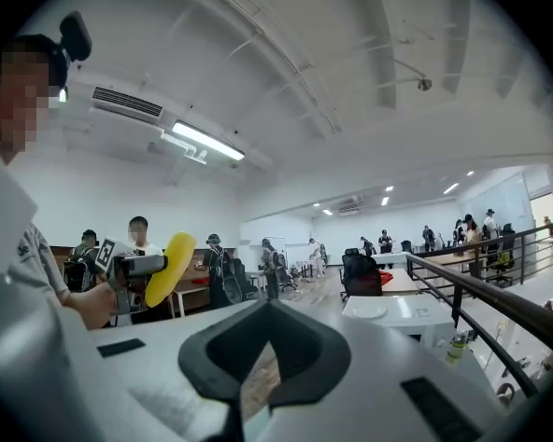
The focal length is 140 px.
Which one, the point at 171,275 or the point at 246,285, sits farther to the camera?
the point at 246,285

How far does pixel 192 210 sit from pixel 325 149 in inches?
119.18

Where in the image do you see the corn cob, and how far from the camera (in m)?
[169,268], 0.205 m

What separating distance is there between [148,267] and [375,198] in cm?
675.9

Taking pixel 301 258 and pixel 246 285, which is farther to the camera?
pixel 301 258

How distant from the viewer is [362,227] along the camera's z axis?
231.05 inches

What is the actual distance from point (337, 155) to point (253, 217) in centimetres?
231.3

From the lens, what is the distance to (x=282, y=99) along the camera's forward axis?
173.8 cm

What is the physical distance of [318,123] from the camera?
214.8 centimetres

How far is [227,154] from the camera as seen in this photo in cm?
205.3

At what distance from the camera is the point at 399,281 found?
1.325 meters

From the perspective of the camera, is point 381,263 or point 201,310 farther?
point 381,263

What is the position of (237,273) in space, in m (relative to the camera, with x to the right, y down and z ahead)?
(-0.934, 1.273, 3.190)

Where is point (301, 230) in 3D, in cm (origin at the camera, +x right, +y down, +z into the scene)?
(111.1, 43.9, 625.2)

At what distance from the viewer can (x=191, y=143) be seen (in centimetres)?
199.2

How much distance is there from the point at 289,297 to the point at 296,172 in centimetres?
299.2

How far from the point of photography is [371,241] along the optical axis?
5.667 metres

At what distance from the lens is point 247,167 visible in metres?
3.287
